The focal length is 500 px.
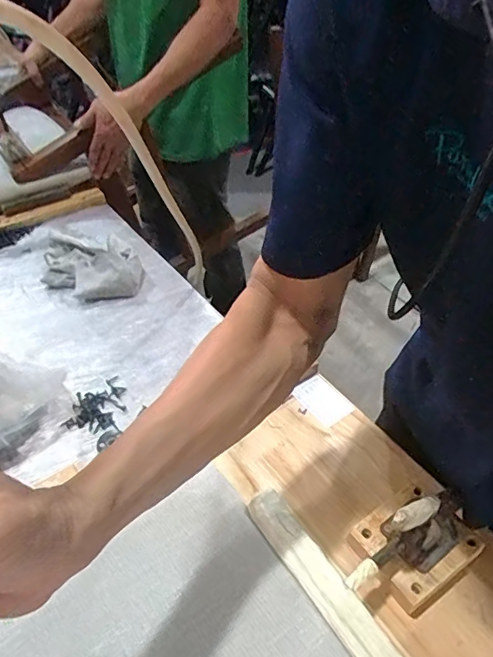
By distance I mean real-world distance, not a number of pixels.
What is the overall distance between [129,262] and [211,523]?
493 mm

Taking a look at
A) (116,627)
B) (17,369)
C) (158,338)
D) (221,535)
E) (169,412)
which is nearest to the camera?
(169,412)

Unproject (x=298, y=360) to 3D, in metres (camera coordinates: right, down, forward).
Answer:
(0.039, 0.024, 0.369)

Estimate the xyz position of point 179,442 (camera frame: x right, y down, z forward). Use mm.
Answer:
(-41, 69, 301)

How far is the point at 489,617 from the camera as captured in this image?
45.0 cm

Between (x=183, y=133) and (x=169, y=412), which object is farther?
(x=183, y=133)

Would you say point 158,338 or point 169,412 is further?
point 158,338

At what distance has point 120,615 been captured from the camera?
394 millimetres

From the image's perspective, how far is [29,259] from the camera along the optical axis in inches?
33.90

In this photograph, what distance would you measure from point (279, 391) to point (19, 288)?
0.604 metres

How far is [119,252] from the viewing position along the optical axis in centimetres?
81.9

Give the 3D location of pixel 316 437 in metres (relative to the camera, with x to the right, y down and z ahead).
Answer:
(0.084, 0.130, 0.591)

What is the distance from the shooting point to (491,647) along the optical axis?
1.424 ft

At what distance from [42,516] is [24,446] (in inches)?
16.26

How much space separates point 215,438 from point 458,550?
301 mm

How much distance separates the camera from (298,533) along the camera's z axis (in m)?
0.437

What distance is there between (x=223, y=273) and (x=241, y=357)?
1146mm

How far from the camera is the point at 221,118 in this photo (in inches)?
47.90

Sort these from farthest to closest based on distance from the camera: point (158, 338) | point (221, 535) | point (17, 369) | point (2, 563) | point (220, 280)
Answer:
point (220, 280) → point (158, 338) → point (17, 369) → point (221, 535) → point (2, 563)

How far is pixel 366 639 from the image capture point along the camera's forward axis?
378 mm

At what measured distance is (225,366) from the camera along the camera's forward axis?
334 mm

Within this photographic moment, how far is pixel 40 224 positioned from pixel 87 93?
46.6 centimetres

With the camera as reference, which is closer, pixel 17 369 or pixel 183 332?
pixel 17 369
